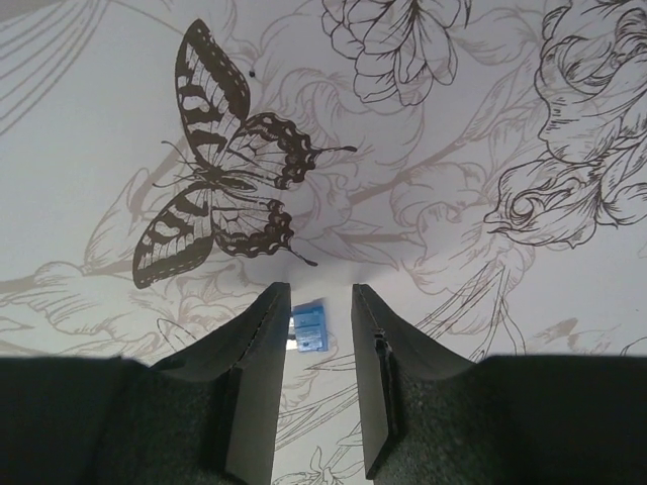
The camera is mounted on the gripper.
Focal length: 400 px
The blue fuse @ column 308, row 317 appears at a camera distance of 15.7cm.
